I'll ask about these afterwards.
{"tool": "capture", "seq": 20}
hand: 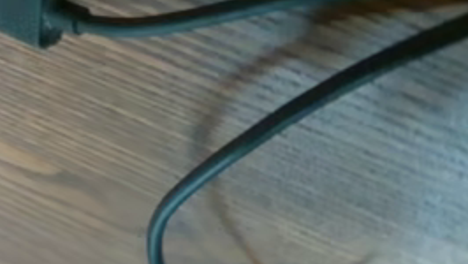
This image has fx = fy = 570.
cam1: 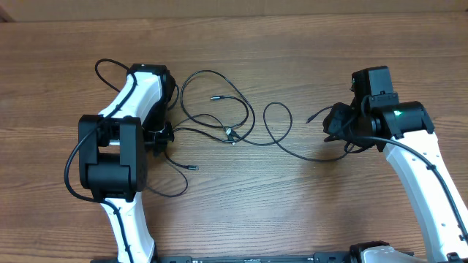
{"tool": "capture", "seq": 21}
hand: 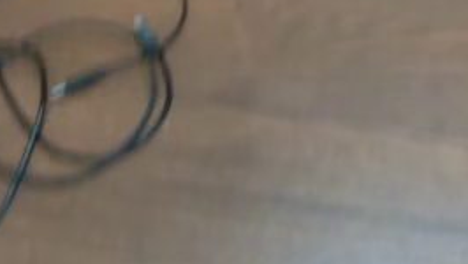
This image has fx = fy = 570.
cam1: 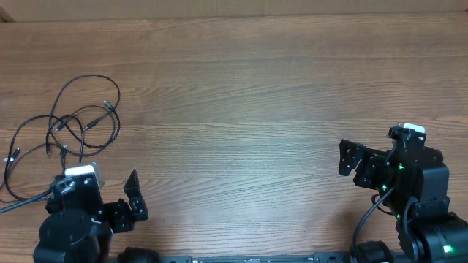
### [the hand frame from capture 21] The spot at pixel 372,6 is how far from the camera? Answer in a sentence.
The range from the camera to the spot at pixel 372,6 is 54.0 cm.

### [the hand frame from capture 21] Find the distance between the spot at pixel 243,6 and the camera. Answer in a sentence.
From the lens, the spot at pixel 243,6 is about 54.2 cm away.

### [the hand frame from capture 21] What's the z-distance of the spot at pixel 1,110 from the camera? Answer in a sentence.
The z-distance from the camera to the spot at pixel 1,110 is 48.8 cm.

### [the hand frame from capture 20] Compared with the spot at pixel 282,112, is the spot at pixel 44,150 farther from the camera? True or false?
true

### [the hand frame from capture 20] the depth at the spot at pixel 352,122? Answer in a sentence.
The depth at the spot at pixel 352,122 is 10.4 cm.

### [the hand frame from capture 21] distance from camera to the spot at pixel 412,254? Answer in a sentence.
The distance between the lens and the spot at pixel 412,254 is 41.8 cm.

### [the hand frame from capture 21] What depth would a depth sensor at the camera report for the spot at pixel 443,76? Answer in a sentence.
The camera's distance to the spot at pixel 443,76 comes out to 49.6 cm.

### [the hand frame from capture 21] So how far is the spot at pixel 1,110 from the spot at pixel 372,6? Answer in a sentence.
The 3D distance between the spot at pixel 1,110 and the spot at pixel 372,6 comes to 34.6 cm.

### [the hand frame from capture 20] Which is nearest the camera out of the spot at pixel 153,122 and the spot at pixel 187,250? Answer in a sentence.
The nearer to the camera, of the spot at pixel 153,122 and the spot at pixel 187,250, is the spot at pixel 153,122.

